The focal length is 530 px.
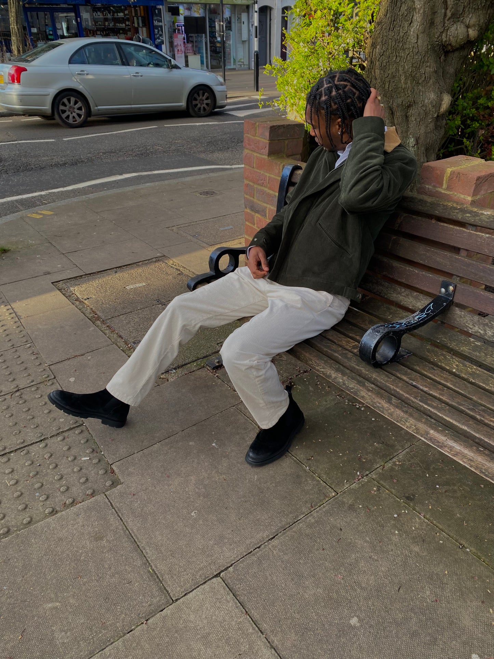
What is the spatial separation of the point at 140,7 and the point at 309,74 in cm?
2531

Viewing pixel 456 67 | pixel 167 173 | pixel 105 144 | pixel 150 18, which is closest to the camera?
pixel 456 67

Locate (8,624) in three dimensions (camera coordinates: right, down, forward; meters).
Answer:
(-0.81, 1.00, 1.80)

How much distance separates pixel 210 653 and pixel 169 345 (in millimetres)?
1264

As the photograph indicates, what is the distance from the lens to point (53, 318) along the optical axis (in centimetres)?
377

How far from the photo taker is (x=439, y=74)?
3279 millimetres

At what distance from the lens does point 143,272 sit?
4.54m

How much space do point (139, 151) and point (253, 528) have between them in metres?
8.41

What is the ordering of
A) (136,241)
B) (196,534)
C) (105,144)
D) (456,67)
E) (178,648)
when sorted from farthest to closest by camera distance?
(105,144)
(136,241)
(456,67)
(196,534)
(178,648)

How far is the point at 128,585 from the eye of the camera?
1921mm

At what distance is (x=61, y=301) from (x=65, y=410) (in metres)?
1.69

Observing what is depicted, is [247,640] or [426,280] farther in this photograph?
[426,280]

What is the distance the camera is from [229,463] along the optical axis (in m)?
2.47

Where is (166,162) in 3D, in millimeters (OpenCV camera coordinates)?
(-1313, -2715, 8609)

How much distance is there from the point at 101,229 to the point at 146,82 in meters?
7.73

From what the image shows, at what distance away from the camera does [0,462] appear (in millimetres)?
2486

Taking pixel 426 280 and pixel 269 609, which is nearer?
pixel 269 609

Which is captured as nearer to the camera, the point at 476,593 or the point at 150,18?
the point at 476,593

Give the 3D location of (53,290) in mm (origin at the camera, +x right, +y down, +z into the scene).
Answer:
(-1547, -314, 4223)

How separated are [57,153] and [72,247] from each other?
4.76 metres

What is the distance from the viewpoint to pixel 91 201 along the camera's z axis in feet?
21.4

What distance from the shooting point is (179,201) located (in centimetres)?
654

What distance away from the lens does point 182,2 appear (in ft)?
83.3
